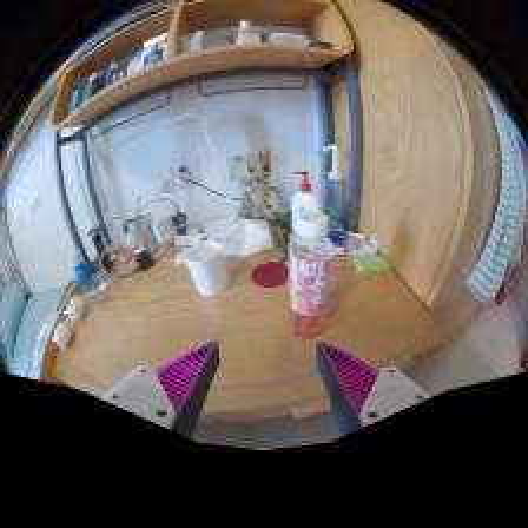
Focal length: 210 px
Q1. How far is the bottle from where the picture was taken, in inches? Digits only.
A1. 8.9

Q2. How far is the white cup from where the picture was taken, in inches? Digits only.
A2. 14.8

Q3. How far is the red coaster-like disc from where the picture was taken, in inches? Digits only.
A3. 17.7

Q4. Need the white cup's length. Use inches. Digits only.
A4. 4.7

